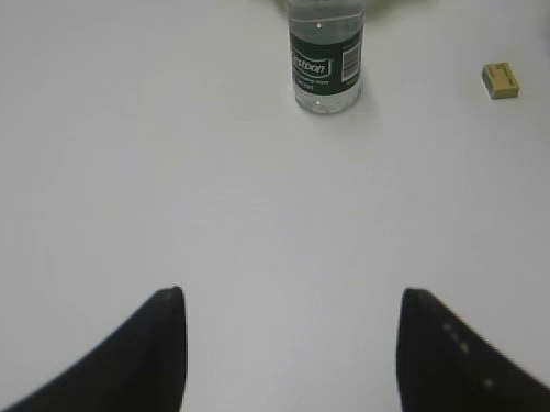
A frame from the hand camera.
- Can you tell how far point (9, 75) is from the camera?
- Point (9, 75) sits about 52.2 centimeters away.
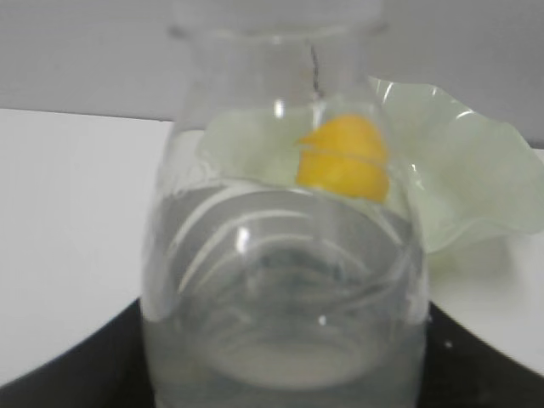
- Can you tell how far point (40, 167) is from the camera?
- Point (40, 167) sits about 30.8 centimeters away.
